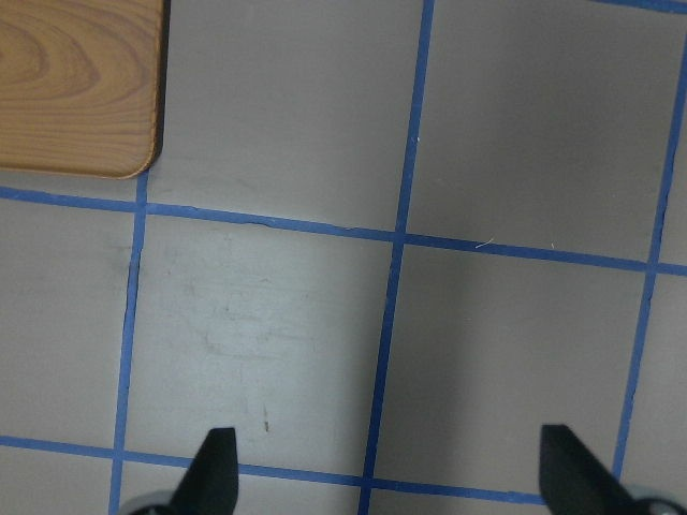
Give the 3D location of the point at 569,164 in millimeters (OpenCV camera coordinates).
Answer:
(205, -85, 461)

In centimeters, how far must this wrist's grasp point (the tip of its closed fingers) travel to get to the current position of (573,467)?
5.8

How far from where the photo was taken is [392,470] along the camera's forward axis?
48.1cm

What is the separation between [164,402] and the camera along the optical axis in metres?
0.474

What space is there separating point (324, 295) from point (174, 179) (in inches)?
6.91

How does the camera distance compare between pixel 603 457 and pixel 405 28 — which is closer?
pixel 405 28

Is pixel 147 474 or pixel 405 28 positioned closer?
pixel 405 28

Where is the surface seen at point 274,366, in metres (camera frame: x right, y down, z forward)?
(-0.071, 0.105, 0.473)

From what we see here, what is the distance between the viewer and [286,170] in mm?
459

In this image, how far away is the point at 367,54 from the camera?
0.452m

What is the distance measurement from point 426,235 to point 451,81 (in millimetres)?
143

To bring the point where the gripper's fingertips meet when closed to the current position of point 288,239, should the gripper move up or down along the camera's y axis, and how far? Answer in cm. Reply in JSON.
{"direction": "up", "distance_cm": 7.4}

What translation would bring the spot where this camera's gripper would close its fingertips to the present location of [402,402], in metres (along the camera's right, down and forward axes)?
(0.040, 0.082, 0.316)

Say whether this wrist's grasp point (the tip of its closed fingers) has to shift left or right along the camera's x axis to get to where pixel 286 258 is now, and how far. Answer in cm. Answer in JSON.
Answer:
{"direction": "left", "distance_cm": 7.0}

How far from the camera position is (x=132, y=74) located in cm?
44.8

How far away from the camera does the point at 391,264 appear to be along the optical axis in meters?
0.466

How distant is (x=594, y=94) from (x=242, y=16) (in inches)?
12.97

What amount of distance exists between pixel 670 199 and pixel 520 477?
0.992 ft

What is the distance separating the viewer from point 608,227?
46.6 cm

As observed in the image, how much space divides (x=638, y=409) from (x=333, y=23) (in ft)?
1.529

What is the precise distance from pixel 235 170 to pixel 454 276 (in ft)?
0.744

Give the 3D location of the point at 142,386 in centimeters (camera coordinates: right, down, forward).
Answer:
(-19.6, 12.4, 47.3)

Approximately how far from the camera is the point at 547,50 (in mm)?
453

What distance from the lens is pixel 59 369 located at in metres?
0.471
